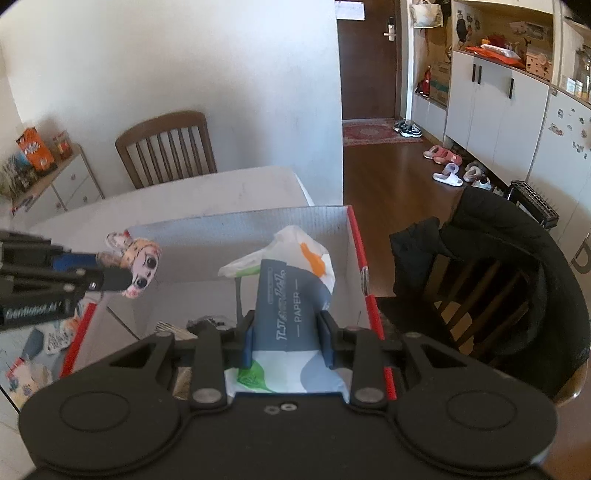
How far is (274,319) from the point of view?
0.385ft

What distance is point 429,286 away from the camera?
647mm

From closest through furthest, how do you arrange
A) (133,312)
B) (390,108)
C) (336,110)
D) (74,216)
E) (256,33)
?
1. (133,312)
2. (74,216)
3. (256,33)
4. (336,110)
5. (390,108)

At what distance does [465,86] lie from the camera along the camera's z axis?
1.527 m

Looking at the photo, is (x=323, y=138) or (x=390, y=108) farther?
(x=390, y=108)

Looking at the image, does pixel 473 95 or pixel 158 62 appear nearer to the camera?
pixel 158 62

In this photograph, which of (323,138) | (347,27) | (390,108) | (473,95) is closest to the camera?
(323,138)

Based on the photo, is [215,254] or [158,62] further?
[158,62]

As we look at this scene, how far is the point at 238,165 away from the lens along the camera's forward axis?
128.9 centimetres

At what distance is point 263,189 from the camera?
53.3cm

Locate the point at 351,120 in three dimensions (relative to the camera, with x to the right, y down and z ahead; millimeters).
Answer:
(658, -1424, 2703)

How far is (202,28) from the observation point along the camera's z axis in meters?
0.790

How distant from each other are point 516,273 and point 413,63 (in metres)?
2.733

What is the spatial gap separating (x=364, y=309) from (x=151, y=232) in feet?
0.864

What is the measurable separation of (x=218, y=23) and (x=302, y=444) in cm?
124.1

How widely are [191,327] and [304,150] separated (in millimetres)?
1154

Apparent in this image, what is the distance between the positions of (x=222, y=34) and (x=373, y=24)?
82.51 inches

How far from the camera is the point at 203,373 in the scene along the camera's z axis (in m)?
0.066

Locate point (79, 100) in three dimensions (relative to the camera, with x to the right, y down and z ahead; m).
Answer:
(-1.002, -0.719, 0.857)

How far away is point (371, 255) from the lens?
1417 mm

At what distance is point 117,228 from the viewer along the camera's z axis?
1.662 ft

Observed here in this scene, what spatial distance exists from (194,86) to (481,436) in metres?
1.284

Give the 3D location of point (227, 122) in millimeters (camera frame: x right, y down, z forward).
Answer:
(-286, -587, 1123)
